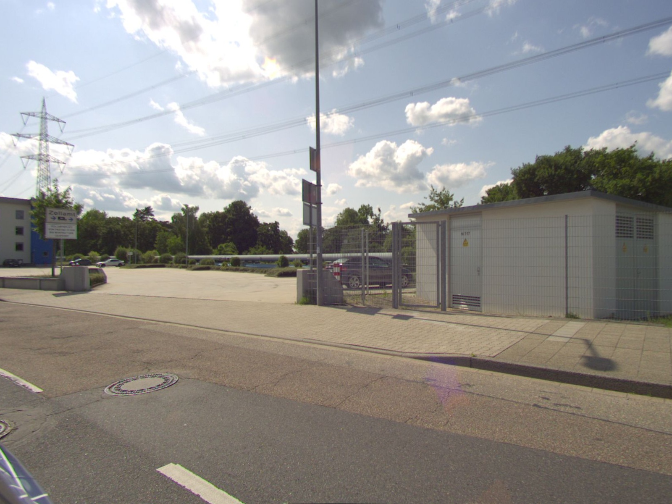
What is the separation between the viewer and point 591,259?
903cm

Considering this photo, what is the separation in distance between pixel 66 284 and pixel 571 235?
58.9 feet

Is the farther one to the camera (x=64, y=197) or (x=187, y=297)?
(x=64, y=197)

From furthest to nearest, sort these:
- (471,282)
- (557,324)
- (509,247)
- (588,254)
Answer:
(471,282) → (509,247) → (588,254) → (557,324)

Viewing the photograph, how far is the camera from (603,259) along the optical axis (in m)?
8.09

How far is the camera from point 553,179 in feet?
183

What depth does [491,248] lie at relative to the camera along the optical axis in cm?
1122

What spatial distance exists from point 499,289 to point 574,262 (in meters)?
2.11

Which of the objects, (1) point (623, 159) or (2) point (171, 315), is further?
(1) point (623, 159)

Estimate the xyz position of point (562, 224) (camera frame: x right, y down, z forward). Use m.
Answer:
(5.19, -0.63, 9.58)

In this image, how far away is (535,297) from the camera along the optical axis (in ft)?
33.3

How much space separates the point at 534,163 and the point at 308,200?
5539 centimetres

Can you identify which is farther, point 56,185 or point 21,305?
point 56,185

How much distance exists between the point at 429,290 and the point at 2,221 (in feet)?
308

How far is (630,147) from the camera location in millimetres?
49113

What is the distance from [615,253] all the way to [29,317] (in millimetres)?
12773

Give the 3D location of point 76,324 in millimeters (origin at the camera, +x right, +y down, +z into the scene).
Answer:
(-5434, 1468, 8822)

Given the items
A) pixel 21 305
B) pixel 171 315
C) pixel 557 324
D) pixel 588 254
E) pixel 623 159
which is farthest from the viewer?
pixel 623 159

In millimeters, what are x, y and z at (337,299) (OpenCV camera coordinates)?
(41, 1330, 12034)

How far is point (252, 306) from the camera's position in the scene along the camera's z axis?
11.1 m

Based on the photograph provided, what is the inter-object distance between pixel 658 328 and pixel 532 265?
3.75 m

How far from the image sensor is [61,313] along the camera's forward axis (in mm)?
10681

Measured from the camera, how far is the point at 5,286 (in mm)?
18517
